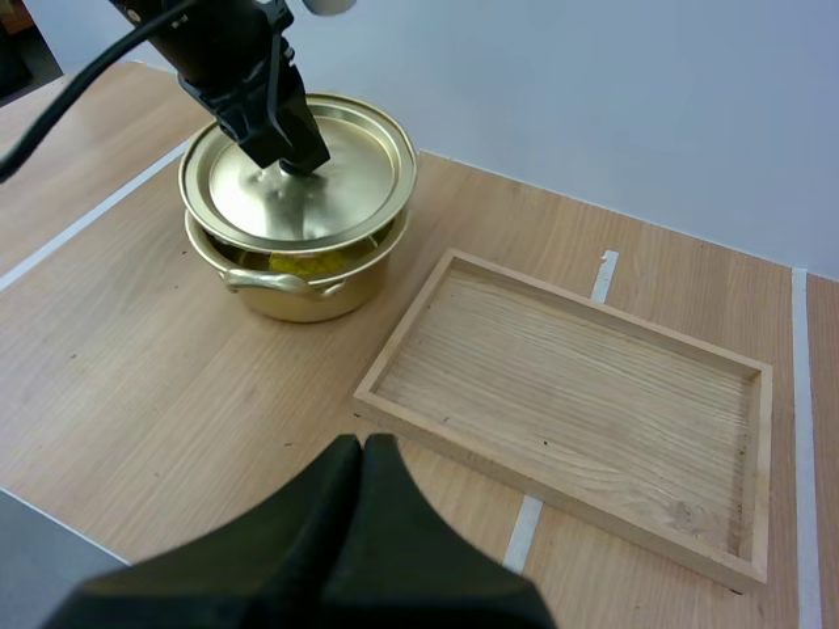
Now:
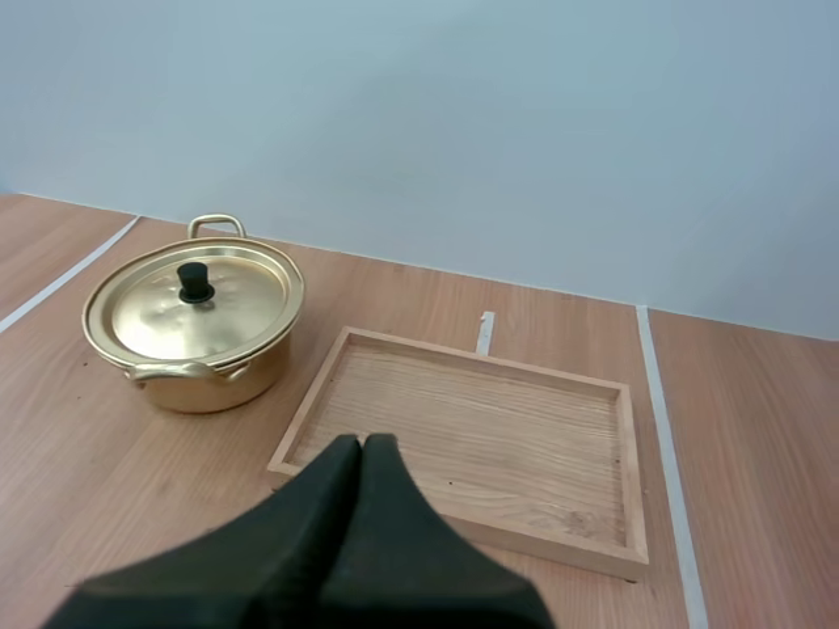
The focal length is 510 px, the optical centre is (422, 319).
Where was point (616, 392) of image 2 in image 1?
[755, 372]
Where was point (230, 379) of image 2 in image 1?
[323, 295]
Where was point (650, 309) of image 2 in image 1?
[810, 275]
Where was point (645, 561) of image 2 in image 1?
[762, 579]
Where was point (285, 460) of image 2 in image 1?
[371, 390]
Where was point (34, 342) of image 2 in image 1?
[139, 223]
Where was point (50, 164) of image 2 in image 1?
hidden
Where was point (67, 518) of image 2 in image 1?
[160, 408]
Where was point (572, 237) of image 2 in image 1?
[734, 176]
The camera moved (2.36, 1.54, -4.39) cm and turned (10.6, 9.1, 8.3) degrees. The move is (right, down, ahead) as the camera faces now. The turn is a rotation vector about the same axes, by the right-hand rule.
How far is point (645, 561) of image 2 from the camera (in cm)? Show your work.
Match in image 1: (762, 579)
Lens distortion: small
Without the rotation = (762, 579) rotated by (-10.6, -9.1, -8.3) degrees = (723, 628)
Disparity in x = 723 - 645 = 78 px
Pixels from centre = 723 - 422 = 301 px
Depth = (focal length * move right - pixels from centre * move ahead) / disparity = (510 * 2.36 - 301 * (-4.39)) / 78 = (1203.6 - (-1321.39)) / 78 = 2524.99 / 78 = 32.4 cm
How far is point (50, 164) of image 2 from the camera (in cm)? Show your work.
Match in image 1: hidden, so can't triangulate
Depth by eye ≈ 61.2 cm
